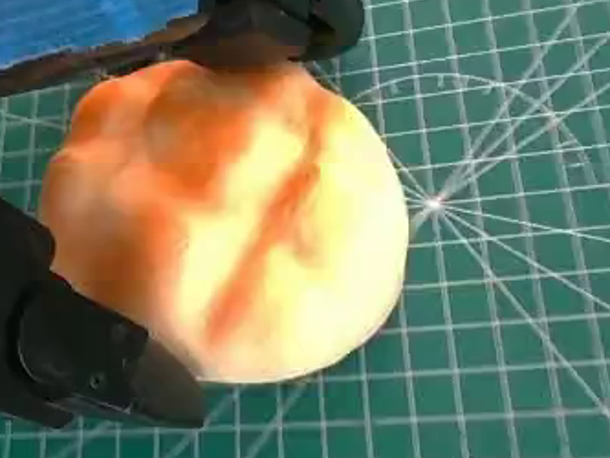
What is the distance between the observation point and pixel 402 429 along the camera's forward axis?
15.9 centimetres

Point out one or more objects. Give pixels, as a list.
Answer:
- bread roll [228,224]

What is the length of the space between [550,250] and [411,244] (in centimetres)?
3.0

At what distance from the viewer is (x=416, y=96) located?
18.5 centimetres

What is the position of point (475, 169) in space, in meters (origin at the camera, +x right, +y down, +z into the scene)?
(0.040, -0.014, 0.176)

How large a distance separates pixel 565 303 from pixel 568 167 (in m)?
0.03

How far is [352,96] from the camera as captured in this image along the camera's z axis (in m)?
0.19

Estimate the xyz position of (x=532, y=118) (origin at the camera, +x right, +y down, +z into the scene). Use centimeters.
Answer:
(5.3, -2.6, 17.8)

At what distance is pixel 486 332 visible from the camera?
164 mm

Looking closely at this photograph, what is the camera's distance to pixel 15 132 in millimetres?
204

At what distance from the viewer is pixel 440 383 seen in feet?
0.53

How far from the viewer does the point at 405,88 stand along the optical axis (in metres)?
0.19

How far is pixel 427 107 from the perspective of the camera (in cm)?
18.3
